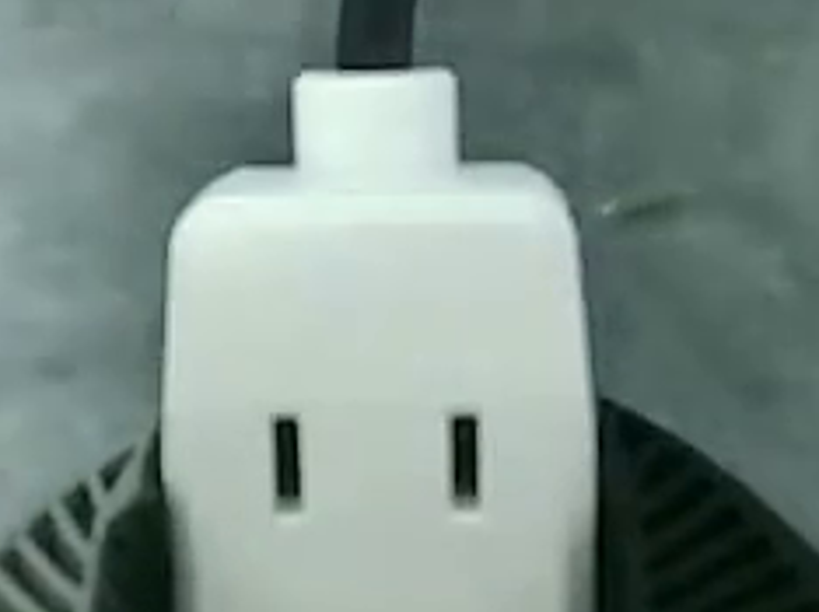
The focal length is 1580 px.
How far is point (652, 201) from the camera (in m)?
0.133
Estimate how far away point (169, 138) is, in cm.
12.9
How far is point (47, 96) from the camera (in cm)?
12.8
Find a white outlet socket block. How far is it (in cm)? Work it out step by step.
Position in the image: (379, 354)
Opposite edges: (166, 478), (593, 473)
Apparent size = sqrt((593 - 166)^2 + (478 - 473)^2) = 427 px
True size ≈ 2.9 cm
Depth = focal length * true size / apparent size = 1580 * 2.9 / 427 = 10.7 cm
